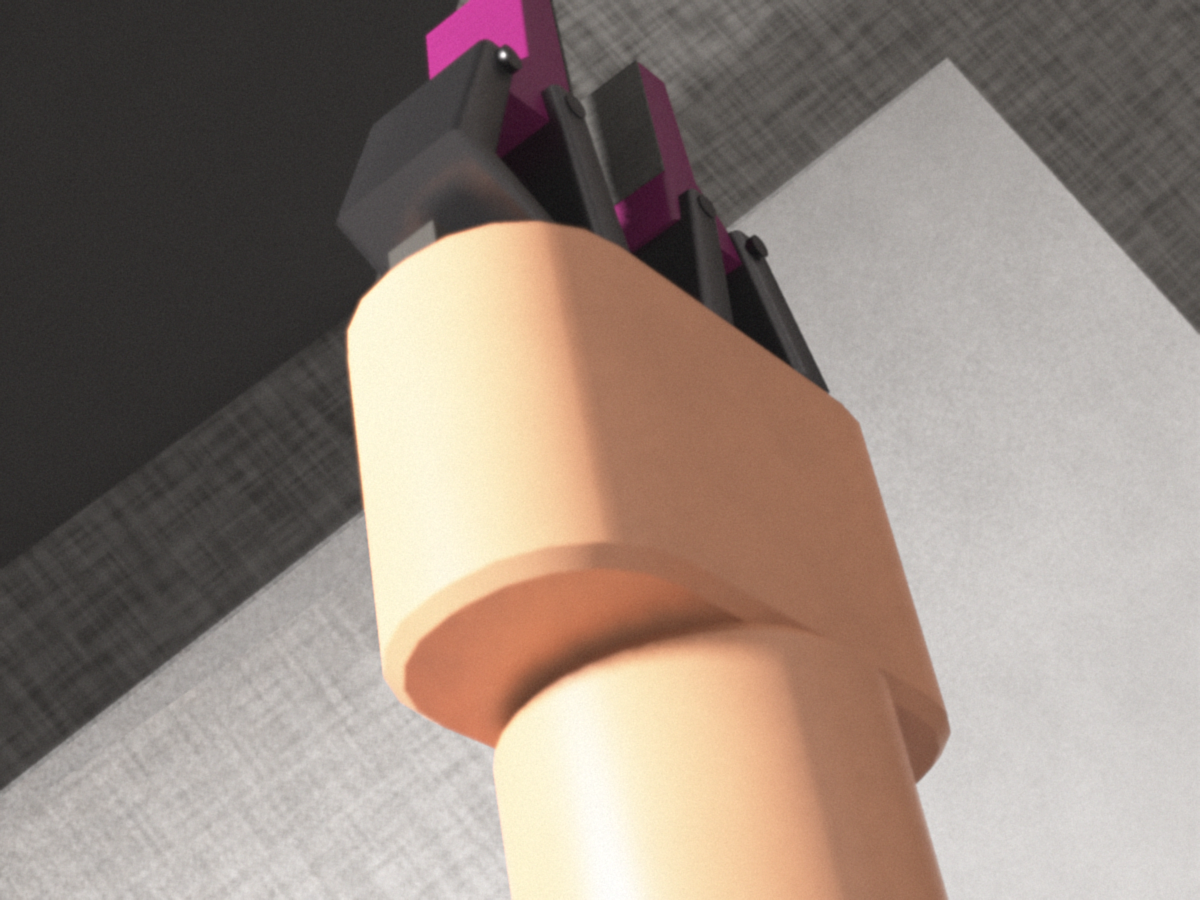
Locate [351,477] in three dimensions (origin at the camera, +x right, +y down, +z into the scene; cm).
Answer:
(-17.3, 1.9, 141.4)

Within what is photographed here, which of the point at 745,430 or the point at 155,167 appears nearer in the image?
the point at 745,430

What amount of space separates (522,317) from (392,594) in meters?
0.040

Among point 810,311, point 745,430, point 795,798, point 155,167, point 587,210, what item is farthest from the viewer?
point 155,167

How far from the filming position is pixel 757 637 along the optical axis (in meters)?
0.253

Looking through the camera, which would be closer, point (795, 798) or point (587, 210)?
point (795, 798)

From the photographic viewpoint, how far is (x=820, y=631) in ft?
0.881

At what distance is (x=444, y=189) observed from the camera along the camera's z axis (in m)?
0.289

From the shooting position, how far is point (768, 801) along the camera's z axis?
0.784 feet

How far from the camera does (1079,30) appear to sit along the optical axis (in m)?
1.668

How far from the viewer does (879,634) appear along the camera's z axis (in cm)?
28.3

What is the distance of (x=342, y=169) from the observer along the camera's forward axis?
3.804ft

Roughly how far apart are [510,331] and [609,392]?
1.5 centimetres

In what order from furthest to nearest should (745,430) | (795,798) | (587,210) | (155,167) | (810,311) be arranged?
(155,167)
(810,311)
(587,210)
(745,430)
(795,798)

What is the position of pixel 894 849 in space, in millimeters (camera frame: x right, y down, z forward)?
(35, 48, 242)

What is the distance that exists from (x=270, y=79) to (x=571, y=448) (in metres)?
0.752

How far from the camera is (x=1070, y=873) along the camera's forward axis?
26.62 inches

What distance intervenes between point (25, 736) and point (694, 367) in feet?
3.671

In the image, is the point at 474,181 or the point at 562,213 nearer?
the point at 474,181

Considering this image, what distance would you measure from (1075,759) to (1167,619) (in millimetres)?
64

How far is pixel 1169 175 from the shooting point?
5.391 ft

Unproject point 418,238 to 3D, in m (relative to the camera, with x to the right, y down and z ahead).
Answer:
(-0.025, -0.030, 0.283)
